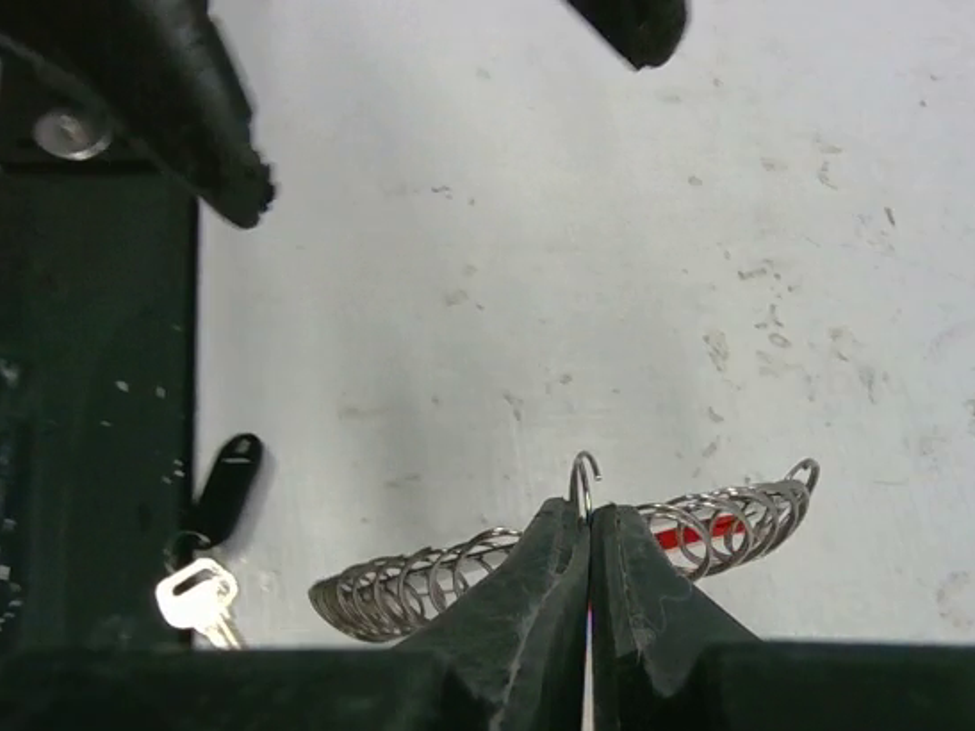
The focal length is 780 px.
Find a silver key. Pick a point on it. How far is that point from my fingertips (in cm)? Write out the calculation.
Where the fingertips would meet: at (588, 521), depth ≈ 14.9 cm
Silver key: at (196, 589), depth ≈ 28.2 cm
Forward = object depth - fingertip depth = 28.2 - 14.9 = 13.3 cm
Right of the fingertips ≈ -14.6 cm
Down from the fingertips ≈ 4.1 cm
Total distance = √(forward² + right² + down²) = √(13.3² + (-14.6)² + 4.1²) = 20.2 cm
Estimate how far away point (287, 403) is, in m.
0.318
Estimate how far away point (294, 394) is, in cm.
32.0
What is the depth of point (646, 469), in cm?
33.4
